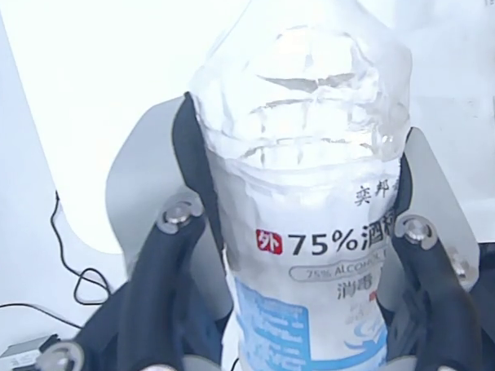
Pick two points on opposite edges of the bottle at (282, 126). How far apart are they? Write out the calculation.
Actual span: about 5.8 cm
Edge pixels: (200, 126), (410, 126)
Apparent span = 410 - 200 = 210 px
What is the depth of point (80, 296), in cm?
127.0
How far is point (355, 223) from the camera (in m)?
0.10
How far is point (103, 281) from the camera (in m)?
1.23
